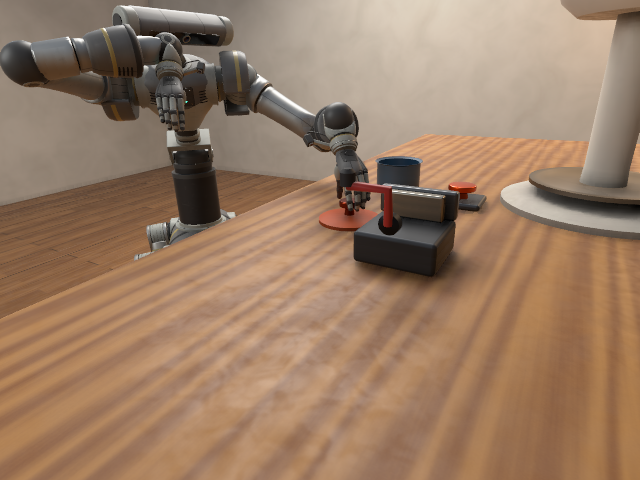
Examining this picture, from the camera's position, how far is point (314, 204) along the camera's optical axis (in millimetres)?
1072

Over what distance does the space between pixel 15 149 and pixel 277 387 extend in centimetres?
479.2

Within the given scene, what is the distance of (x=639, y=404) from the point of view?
1.339 ft

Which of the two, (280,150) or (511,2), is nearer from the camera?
(511,2)

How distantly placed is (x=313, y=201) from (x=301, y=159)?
361.1cm

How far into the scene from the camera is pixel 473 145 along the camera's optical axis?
1.862 m

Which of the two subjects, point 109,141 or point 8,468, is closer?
point 8,468

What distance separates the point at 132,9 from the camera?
3.372 ft

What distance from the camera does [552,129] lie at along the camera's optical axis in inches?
129.03

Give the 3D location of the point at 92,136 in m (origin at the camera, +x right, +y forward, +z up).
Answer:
(-2.633, 4.663, 1.198)

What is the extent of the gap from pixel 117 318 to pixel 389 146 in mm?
3733

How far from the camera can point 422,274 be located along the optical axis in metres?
0.674

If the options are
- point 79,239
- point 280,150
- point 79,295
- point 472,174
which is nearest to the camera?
point 79,295

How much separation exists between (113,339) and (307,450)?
1.038ft

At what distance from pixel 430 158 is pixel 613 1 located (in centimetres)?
85.8

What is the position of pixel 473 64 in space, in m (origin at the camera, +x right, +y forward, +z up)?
(1.298, 3.407, 1.484)

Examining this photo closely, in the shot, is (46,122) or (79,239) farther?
(46,122)

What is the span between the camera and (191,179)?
1.477m

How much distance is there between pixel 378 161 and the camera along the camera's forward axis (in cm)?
118.7

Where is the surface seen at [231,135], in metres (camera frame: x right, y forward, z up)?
(-1.102, 5.015, 1.301)

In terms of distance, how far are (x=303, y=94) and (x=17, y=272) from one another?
3038mm

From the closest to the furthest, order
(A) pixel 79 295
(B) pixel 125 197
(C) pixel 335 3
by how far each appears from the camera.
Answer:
1. (A) pixel 79 295
2. (C) pixel 335 3
3. (B) pixel 125 197

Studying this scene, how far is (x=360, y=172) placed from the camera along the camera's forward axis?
2.931 ft
